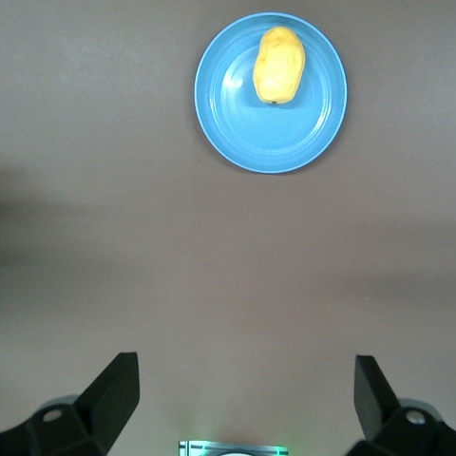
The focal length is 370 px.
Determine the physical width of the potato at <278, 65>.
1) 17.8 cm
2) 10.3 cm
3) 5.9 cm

3) 5.9 cm

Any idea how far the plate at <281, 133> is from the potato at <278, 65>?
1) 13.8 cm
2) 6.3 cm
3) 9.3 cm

3) 9.3 cm

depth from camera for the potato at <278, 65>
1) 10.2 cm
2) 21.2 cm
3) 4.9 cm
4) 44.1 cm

4) 44.1 cm

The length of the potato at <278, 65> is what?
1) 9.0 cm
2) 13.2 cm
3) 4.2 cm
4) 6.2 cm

1) 9.0 cm

